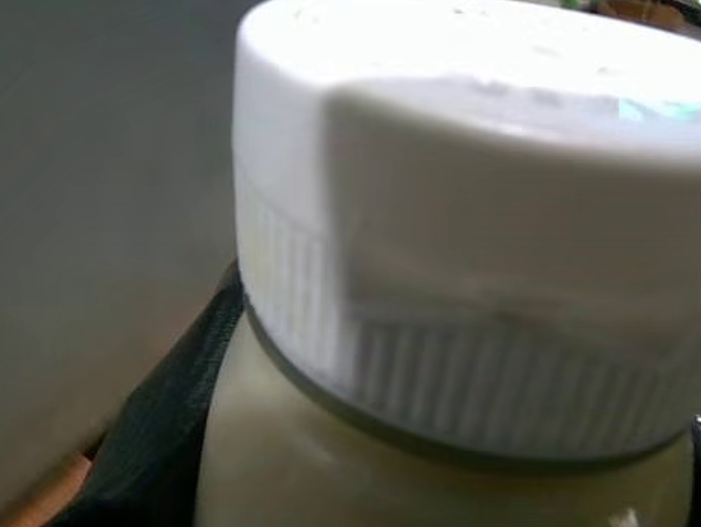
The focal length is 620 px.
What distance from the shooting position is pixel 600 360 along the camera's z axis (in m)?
0.062

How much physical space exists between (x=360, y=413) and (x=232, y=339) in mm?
17

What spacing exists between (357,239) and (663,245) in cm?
3.0

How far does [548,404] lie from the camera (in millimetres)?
63

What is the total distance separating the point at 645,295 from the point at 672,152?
0.014 meters

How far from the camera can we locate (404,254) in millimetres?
60

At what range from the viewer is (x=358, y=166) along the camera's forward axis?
0.059 m

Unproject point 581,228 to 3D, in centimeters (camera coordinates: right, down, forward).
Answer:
(2.2, -0.3, 5.6)

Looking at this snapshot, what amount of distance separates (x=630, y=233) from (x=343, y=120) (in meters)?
0.029

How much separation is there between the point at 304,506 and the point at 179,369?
0.77 inches

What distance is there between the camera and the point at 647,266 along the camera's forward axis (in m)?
0.058

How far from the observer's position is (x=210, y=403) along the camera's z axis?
0.065 metres

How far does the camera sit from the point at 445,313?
2.38 inches

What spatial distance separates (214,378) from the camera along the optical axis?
66mm

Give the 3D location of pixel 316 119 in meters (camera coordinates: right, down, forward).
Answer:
(-0.003, -0.014, 0.060)

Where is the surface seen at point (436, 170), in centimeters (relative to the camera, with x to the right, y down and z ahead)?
(0.8, -0.9, 5.6)

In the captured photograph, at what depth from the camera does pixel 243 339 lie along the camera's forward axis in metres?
0.066
